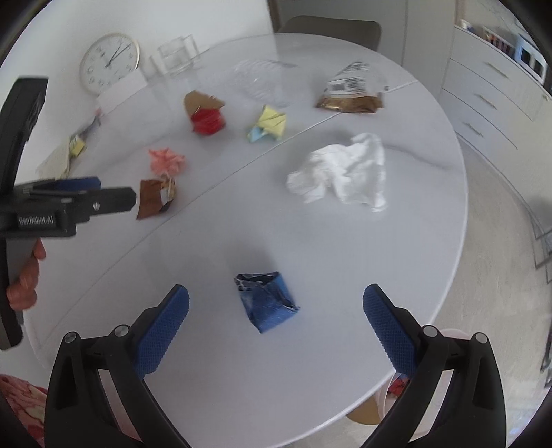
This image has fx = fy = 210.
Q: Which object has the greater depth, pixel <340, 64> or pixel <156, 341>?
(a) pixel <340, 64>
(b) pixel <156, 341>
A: a
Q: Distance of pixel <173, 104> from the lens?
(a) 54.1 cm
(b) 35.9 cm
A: b
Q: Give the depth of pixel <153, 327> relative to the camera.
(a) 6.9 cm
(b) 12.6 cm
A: a
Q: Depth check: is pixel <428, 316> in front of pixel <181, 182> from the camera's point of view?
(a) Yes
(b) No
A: a
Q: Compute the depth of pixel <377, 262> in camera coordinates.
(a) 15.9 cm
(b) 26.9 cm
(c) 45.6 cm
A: a
